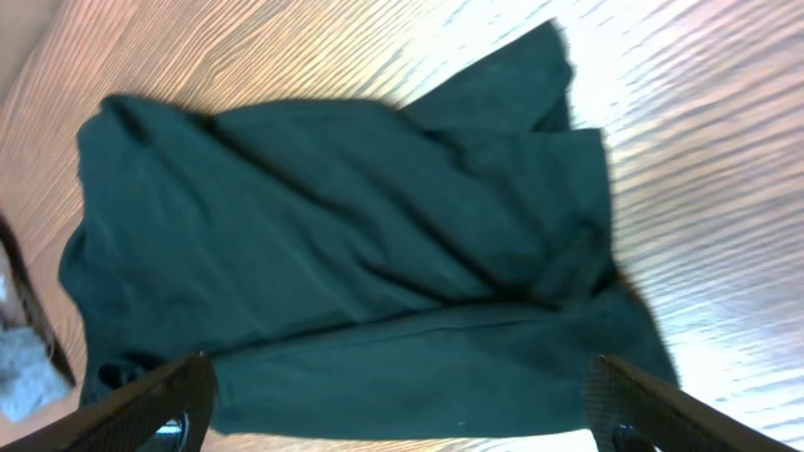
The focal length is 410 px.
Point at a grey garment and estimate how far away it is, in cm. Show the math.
Location: (34, 387)
Edge pixels: (35, 333), (35, 411)
Size in the image = 411 - 333 = 78 px
Physical size: about 10.1 cm
Depth = focal length * physical size / size in the image = 410 * 10.1 / 78 = 53.1 cm
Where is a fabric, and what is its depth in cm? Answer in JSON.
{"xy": [356, 244], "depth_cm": 31.5}
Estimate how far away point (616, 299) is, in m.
0.246
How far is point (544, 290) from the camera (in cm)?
26.5
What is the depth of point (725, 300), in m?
0.232
